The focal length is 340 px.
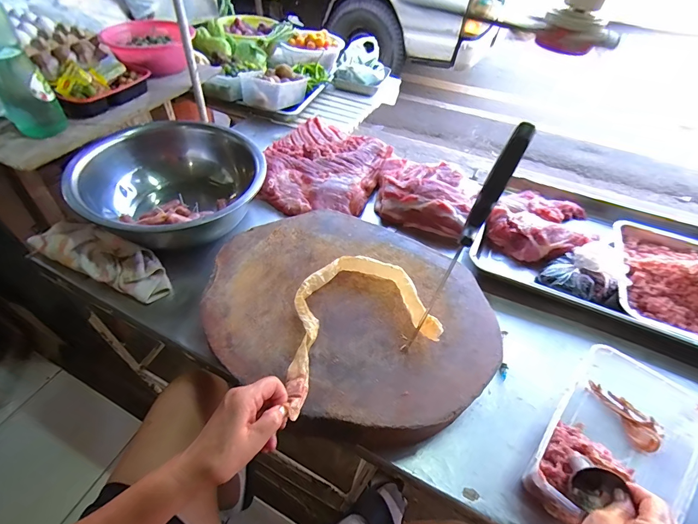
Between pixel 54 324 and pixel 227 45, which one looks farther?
pixel 227 45

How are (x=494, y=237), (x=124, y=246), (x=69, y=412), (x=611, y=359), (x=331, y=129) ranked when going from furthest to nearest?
1. (x=69, y=412)
2. (x=331, y=129)
3. (x=494, y=237)
4. (x=124, y=246)
5. (x=611, y=359)

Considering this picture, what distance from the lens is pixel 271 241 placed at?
61.2cm

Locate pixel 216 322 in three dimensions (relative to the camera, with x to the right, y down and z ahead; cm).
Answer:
(-19.5, 9.0, 48.8)

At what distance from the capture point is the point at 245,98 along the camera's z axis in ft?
3.49

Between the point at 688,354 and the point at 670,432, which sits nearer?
the point at 670,432

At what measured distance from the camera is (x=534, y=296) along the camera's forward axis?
69.6cm

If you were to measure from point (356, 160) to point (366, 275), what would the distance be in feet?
1.37

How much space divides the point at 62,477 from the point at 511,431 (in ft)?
4.45

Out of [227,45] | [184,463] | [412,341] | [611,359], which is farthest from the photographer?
[227,45]

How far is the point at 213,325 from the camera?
1.589 ft

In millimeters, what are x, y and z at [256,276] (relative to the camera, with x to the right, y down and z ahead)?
(-156, 24, 558)

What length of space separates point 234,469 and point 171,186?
2.286 feet

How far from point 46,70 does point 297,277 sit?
30.38 inches

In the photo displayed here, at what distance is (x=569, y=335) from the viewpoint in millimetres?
654

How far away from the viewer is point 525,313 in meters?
0.69

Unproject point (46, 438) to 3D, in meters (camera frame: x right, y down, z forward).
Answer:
(-0.983, 0.574, 1.039)

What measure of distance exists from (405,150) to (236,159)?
1.92m

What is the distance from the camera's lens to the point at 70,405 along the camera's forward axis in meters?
1.07

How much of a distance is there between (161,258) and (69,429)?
0.88 metres

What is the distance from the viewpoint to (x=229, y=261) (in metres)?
0.57

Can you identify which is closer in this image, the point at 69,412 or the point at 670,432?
the point at 670,432

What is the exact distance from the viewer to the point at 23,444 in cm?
100.5
